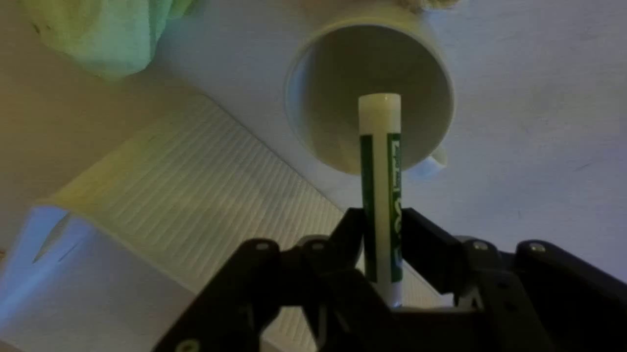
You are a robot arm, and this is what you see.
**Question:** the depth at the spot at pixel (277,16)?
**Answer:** Approx. 260 mm

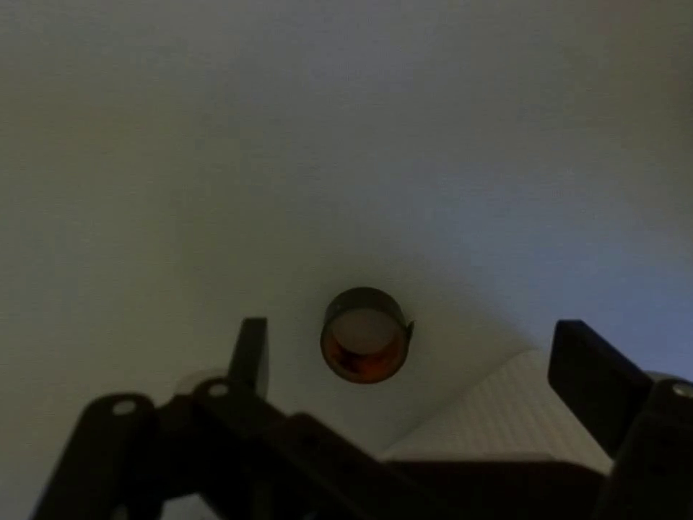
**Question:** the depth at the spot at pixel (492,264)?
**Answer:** Approx. 296 mm

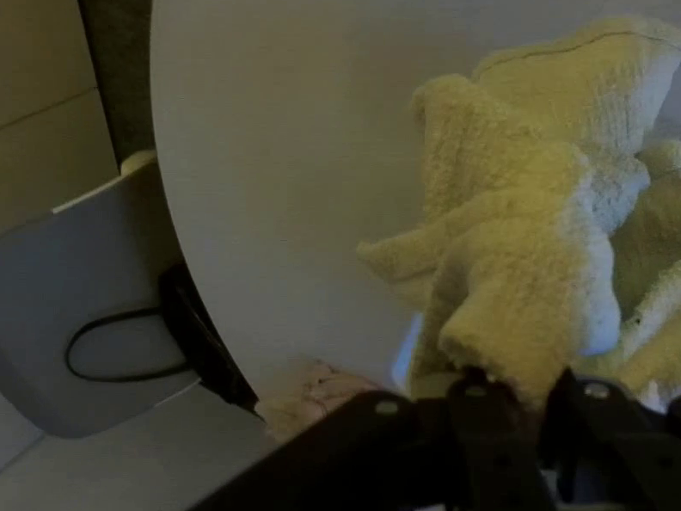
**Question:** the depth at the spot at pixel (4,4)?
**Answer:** Approx. 1747 mm

